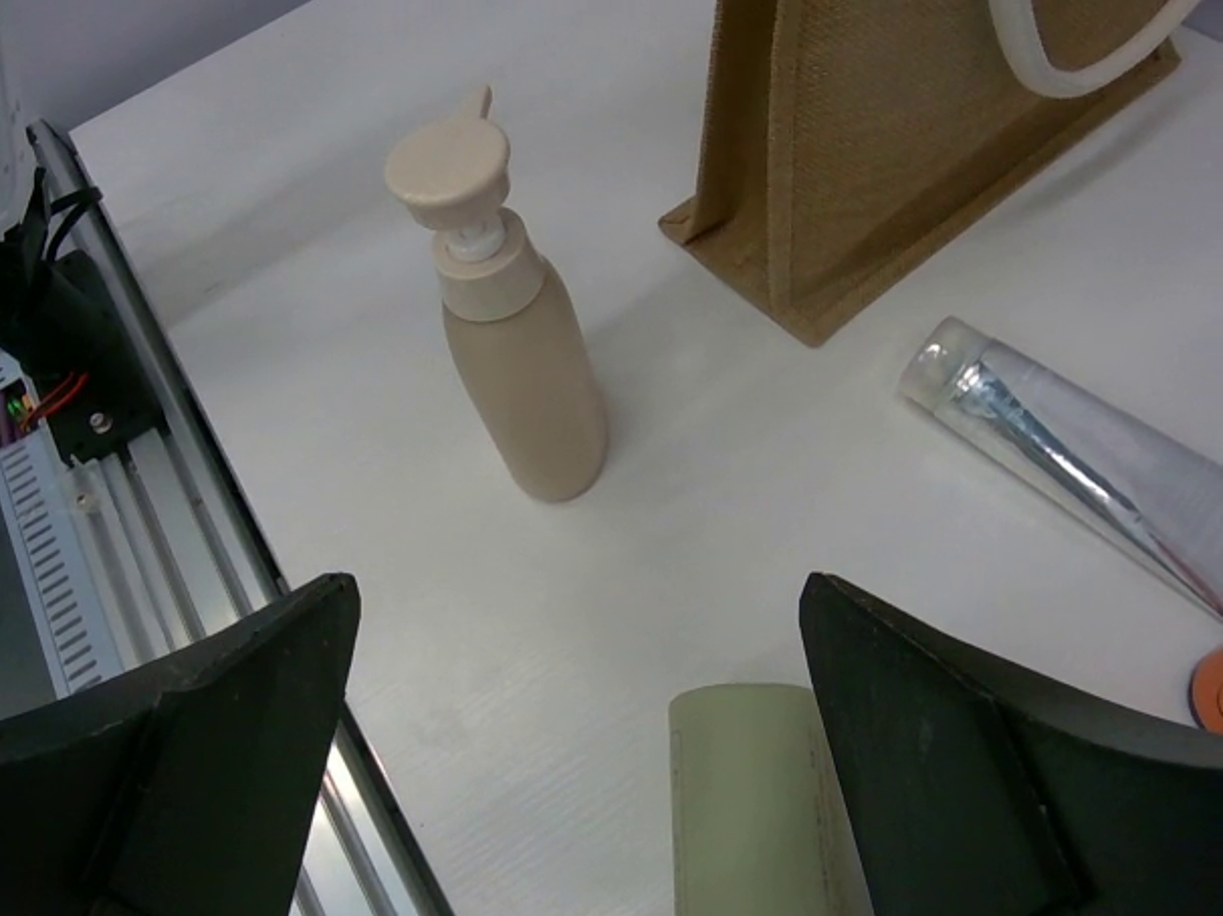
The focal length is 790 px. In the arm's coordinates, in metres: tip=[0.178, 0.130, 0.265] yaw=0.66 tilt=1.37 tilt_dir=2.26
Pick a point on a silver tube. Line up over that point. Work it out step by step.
Silver tube: at (1139, 487)
Spot straight below the gripper: (664, 791)
Error right in the picture: about 0.238 m
Error up in the picture: about 0.128 m
Picture right, in the arm's axes = (cos(yaw), sin(yaw)) = (cos(0.66), sin(0.66)) = (0.790, 0.613)
Picture up, in the arm's axes = (-sin(yaw), cos(yaw)) = (-0.613, 0.790)
Move = error right * picture right + error up * picture up = 0.238 * (0.790, 0.613) + 0.128 * (-0.613, 0.790) = (0.110, 0.247) m
New position = tip + move = (0.178, 0.130) + (0.110, 0.247) = (0.288, 0.377) m
Length of the move = sqrt(0.110^2 + 0.247^2) = 0.270 m
Lined up before moving (within 0.02 m)? 0.270 >= 0.02, so no
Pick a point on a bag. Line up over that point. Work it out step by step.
Bag: at (870, 124)
Spot straight below the gripper: (664, 791)
Error right in the picture: about 0.120 m
Error up in the picture: about 0.271 m
Picture right, in the arm's axes = (cos(yaw), sin(yaw)) = (cos(0.66), sin(0.66)) = (0.790, 0.613)
Picture up, in the arm's axes = (-sin(yaw), cos(yaw)) = (-0.613, 0.790)
Move = error right * picture right + error up * picture up = 0.120 * (0.790, 0.613) + 0.271 * (-0.613, 0.790) = (-0.071, 0.288) m
New position = tip + move = (0.178, 0.130) + (-0.071, 0.288) = (0.107, 0.418) m
Length of the move = sqrt((-0.071)^2 + 0.288^2) = 0.297 m
Lined up before moving (within 0.02 m)? 0.297 >= 0.02, so no
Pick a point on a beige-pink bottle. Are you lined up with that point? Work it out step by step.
Beige-pink bottle: at (517, 341)
Spot straight below the gripper: (664, 791)
Error right in the picture: about -0.045 m
Error up in the picture: about 0.168 m
Picture right, in the arm's axes = (cos(yaw), sin(yaw)) = (cos(0.66), sin(0.66)) = (0.790, 0.613)
Picture up, in the arm's axes = (-sin(yaw), cos(yaw)) = (-0.613, 0.790)
Move = error right * picture right + error up * picture up = -0.045 * (0.790, 0.613) + 0.168 * (-0.613, 0.790) = (-0.139, 0.105) m
New position = tip + move = (0.178, 0.130) + (-0.139, 0.105) = (0.039, 0.235) m
Length of the move = sqrt((-0.139)^2 + 0.105^2) = 0.174 m
Lined up (within 0.02 m)? 0.174 >= 0.02, so no
